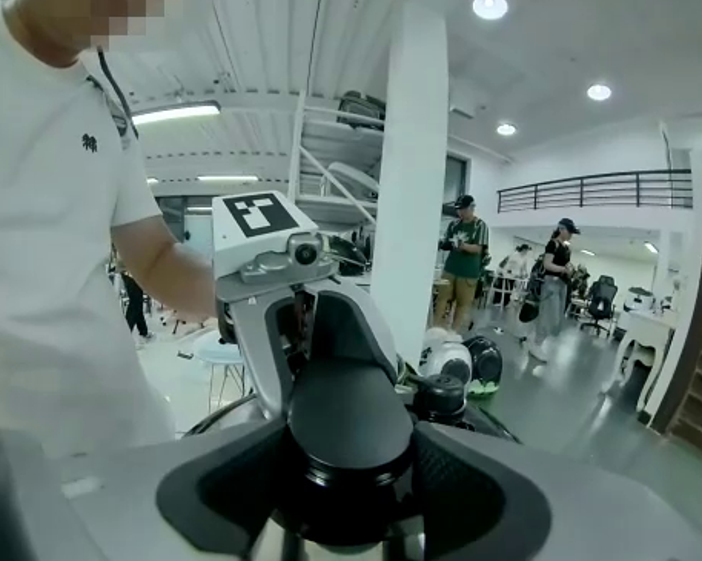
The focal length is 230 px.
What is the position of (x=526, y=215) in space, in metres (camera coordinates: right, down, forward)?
(5.227, -2.080, 5.998)

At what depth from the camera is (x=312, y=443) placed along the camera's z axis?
8.2cm

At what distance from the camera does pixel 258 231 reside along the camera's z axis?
0.584ft

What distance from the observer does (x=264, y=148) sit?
12.534ft

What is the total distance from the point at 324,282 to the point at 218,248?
89 mm

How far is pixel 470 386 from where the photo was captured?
1.316 m

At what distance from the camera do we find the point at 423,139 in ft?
3.373

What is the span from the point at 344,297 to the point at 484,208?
26.553ft

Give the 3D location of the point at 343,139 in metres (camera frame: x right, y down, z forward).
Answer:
(-0.048, -0.868, 1.339)

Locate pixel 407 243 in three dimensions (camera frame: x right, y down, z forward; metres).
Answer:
(0.267, -0.177, 1.085)

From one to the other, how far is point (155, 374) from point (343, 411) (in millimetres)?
2451

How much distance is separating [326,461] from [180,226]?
694.1cm

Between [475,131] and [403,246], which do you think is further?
[475,131]

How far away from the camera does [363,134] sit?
1.246m

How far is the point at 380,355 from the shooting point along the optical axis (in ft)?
0.505

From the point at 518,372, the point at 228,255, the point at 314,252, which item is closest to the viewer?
the point at 228,255

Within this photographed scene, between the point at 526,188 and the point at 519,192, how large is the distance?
0.264 m

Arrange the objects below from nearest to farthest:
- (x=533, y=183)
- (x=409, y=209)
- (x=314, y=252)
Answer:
(x=314, y=252) → (x=409, y=209) → (x=533, y=183)

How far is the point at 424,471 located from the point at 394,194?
1109 millimetres

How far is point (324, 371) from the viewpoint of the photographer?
0.130 m

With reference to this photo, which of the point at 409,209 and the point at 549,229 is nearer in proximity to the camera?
the point at 409,209

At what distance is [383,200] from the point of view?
3.782 feet

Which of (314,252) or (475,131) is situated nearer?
(314,252)
